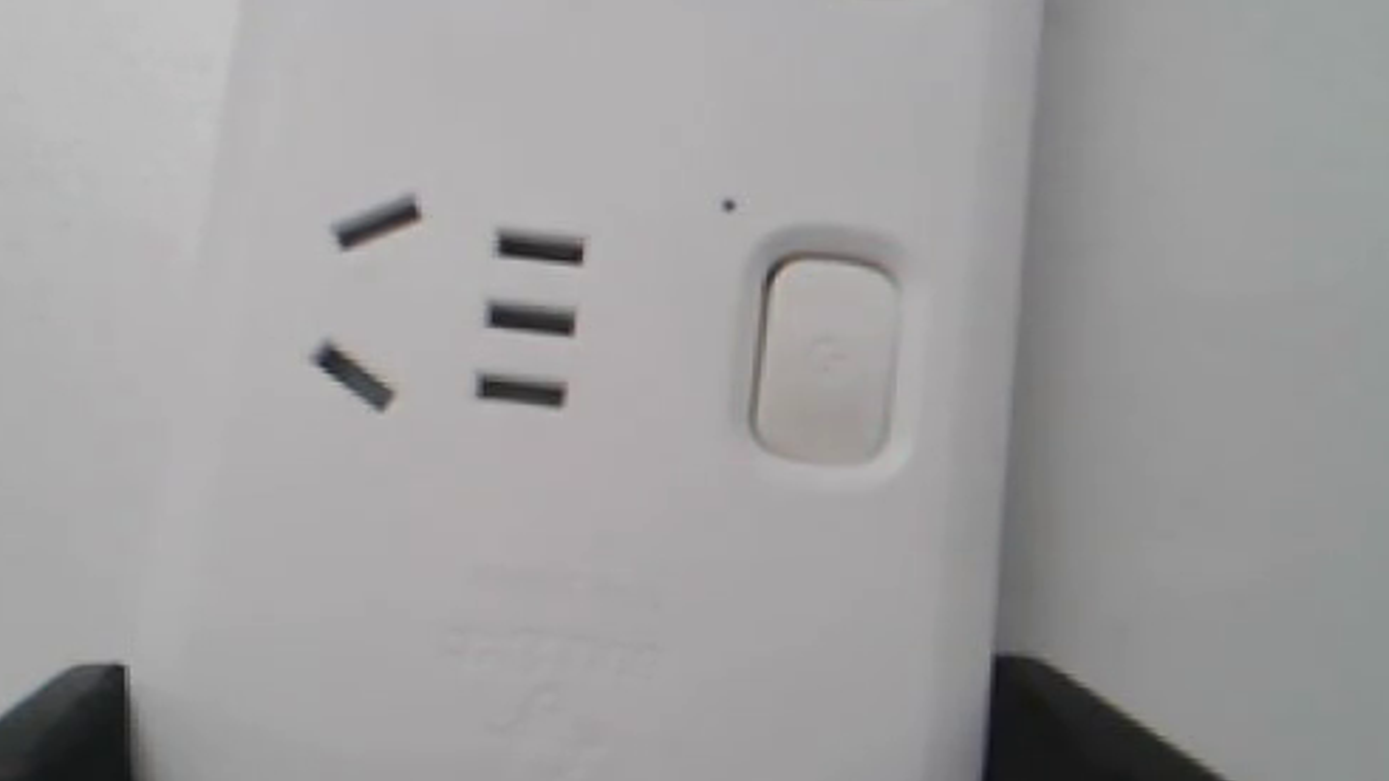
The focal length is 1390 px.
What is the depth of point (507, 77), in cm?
11.4
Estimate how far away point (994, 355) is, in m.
0.112
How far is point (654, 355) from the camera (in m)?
0.109
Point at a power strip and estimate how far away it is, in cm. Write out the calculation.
Pixel: (567, 629)
Opposite edges: (202, 346), (1005, 409)
Size in the image = √((1005 − 202)² + (409 − 346)²) = 805 px
Real size ≈ 6.4 cm
Depth = focal length × real size ÷ size in the image = 1390 × 6.4 ÷ 805 = 11.1 cm
